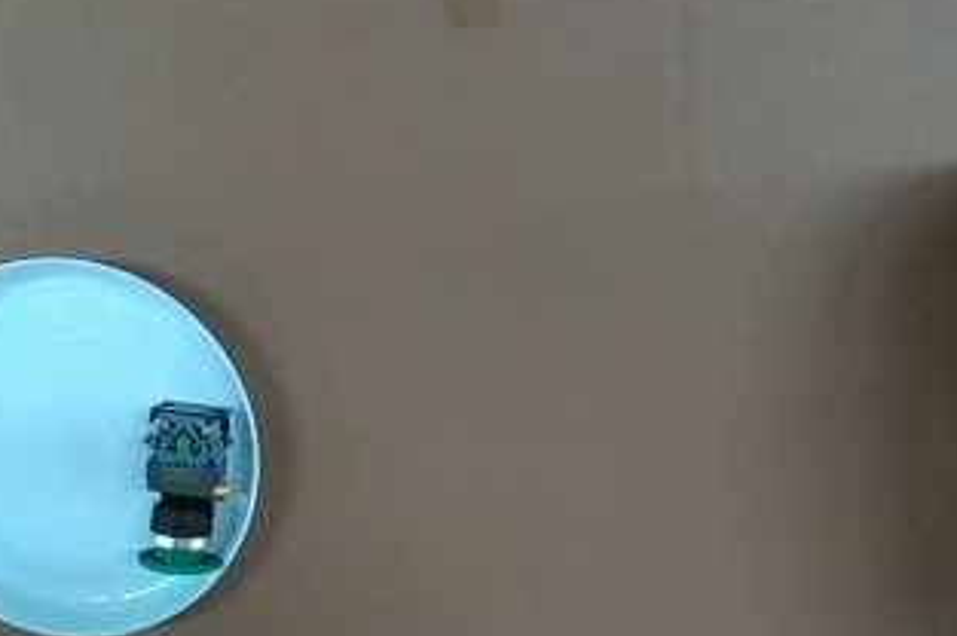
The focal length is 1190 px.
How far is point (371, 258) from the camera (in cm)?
55.2
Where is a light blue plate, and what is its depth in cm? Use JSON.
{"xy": [22, 389], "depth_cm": 57.5}
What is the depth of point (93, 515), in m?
0.587
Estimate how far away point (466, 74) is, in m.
0.530
